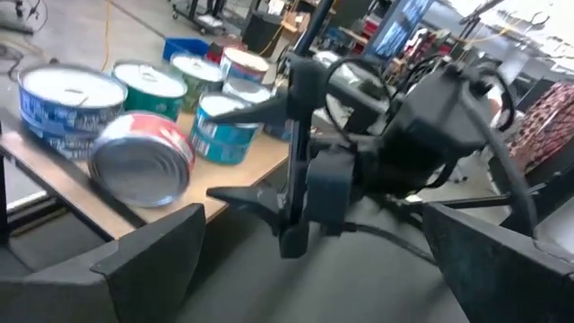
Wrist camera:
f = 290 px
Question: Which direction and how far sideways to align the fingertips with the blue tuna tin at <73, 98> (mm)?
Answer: left: 209

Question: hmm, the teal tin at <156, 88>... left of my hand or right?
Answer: left

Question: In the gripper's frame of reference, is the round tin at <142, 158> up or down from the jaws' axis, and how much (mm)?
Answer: down: 25

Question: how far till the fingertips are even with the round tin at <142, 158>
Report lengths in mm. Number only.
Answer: 141

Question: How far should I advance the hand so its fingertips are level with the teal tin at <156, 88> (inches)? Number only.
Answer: 10

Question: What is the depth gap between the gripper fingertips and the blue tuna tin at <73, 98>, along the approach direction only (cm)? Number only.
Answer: 17

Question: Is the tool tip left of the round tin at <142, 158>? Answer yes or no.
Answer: no

